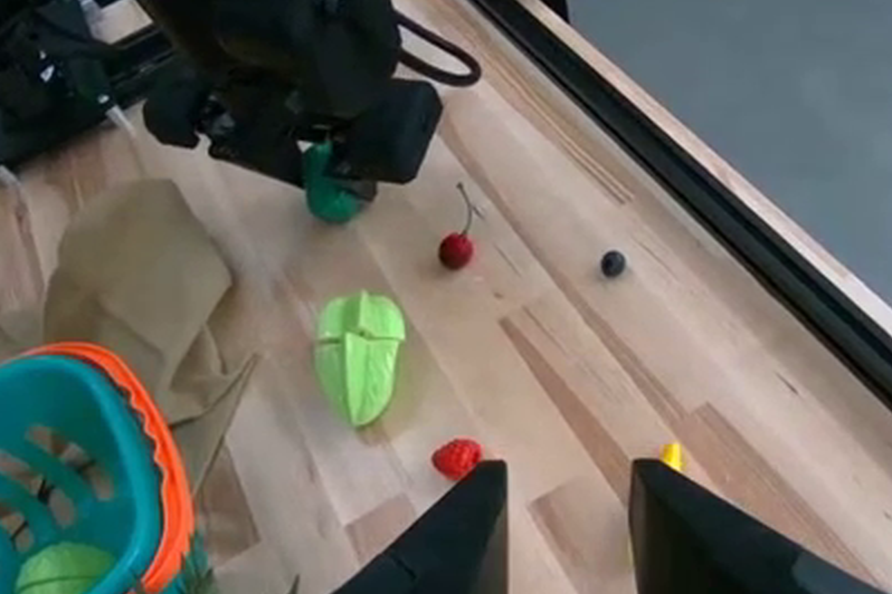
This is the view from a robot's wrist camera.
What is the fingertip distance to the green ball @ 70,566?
~35.8 centimetres.
